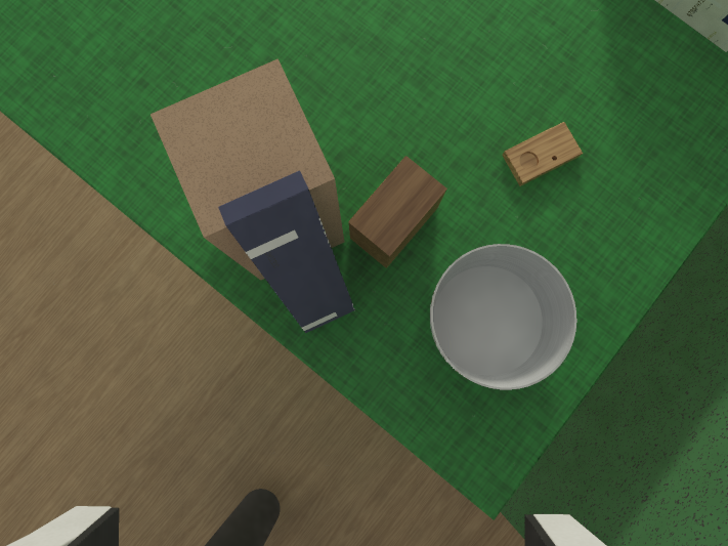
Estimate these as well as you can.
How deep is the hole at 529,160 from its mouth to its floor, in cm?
0.3 cm.
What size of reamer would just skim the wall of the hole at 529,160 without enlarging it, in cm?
1.7 cm.
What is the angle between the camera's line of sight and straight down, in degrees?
8 degrees.
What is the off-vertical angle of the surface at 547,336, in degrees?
10 degrees.
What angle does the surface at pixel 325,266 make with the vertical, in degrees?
14 degrees.
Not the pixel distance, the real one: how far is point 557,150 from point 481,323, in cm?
16.7 cm.
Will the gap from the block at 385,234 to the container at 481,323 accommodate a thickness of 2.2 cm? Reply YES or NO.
YES.
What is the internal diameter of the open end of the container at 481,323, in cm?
10.7 cm.
